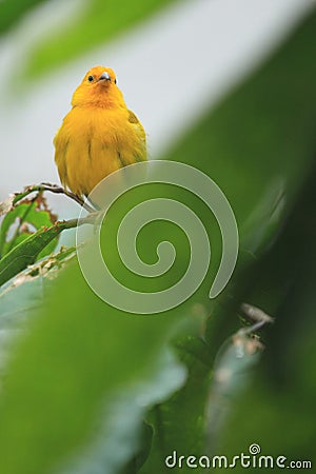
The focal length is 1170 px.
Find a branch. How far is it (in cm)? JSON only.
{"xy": [55, 191], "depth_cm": 75.2}
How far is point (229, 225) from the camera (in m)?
0.370
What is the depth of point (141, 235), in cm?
36.7
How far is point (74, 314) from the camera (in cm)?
36.0
